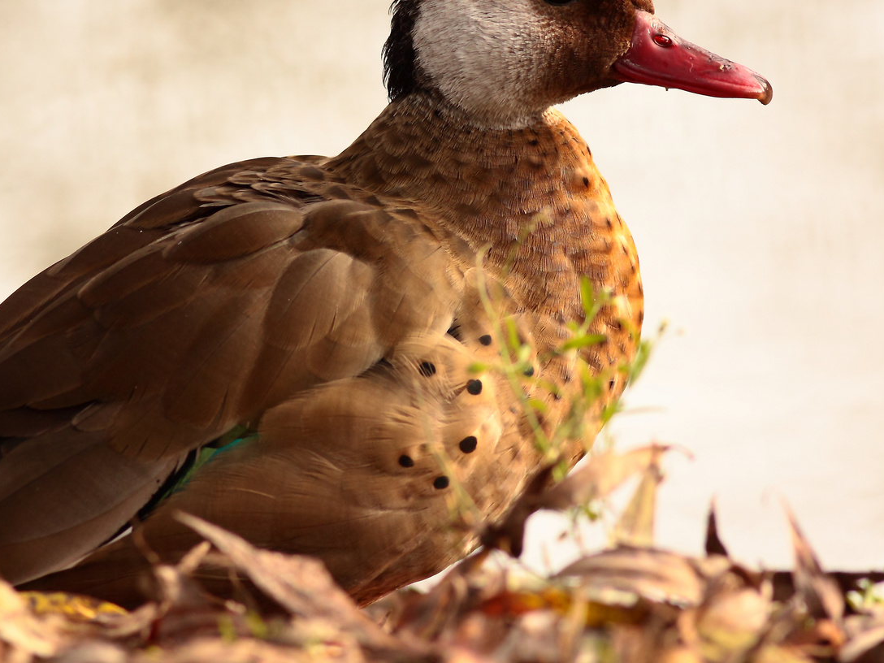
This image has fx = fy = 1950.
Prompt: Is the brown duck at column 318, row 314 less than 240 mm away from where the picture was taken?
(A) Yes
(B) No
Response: (B)

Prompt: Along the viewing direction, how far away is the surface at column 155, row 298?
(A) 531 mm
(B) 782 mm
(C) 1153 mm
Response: (A)

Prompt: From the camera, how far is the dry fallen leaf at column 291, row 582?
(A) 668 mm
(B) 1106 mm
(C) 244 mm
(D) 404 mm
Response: (D)

